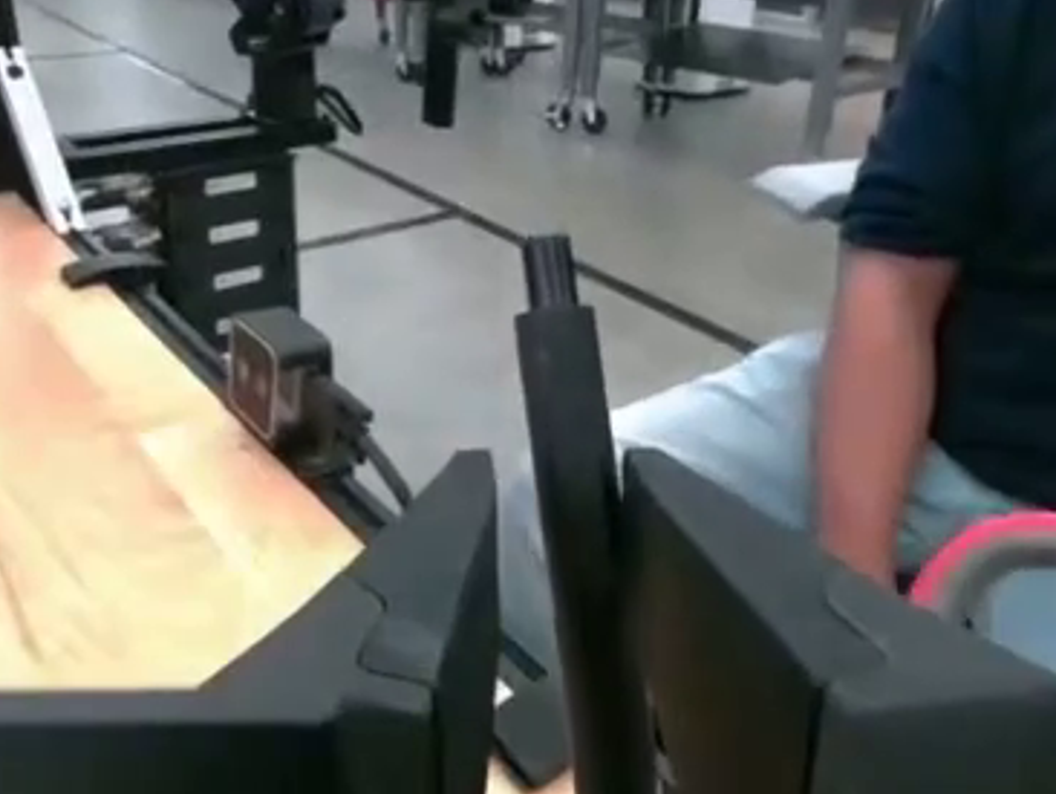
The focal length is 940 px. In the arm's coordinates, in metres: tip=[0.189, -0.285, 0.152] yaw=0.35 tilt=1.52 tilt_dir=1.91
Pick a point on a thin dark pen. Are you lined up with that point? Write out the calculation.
Thin dark pen: pixel (561, 451)
Where the gripper would land if lowered straight down: (552, 478)
Gap right in the image ≈ 0.001 m
Gap up in the image ≈ -0.001 m
Image right, in the arm's axes = (cos(yaw), sin(yaw)) = (cos(0.35), sin(0.35)) = (0.939, 0.343)
Image up, in the arm's axes = (-sin(yaw), cos(yaw)) = (-0.343, 0.939)
Move = gap right × image right + gap up × image up = 0.001 × (0.939, 0.343) + (-0.001) × (-0.343, 0.939) = (0.001, -0.001) m
Target = tip + move = (0.189, -0.285) + (0.001, -0.001) = (0.190, -0.286) m
Length of the move = √(0.001² + (-0.001)²) = 0.001 m
Lined up (within 0.02 m)? 0.001 < 0.02, so yes
